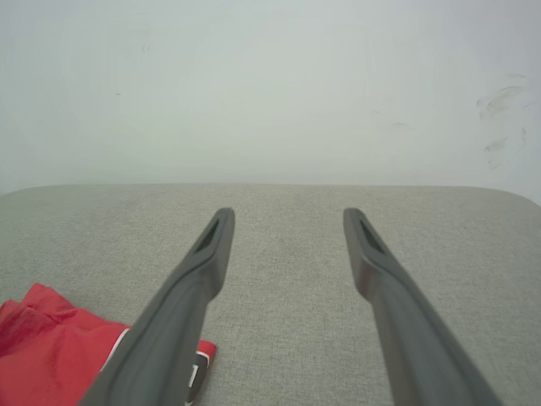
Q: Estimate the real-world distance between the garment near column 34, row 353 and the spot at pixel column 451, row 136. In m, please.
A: Roughly 0.729 m.
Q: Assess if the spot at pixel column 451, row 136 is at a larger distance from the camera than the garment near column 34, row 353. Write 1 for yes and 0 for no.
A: 1
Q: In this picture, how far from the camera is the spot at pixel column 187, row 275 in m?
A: Roughly 0.077 m.
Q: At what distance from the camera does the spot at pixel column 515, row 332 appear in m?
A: Roughly 0.227 m.
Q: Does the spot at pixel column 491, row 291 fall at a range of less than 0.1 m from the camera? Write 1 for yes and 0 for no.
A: 0
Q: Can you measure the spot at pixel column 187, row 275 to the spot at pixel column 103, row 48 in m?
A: Roughly 0.745 m.
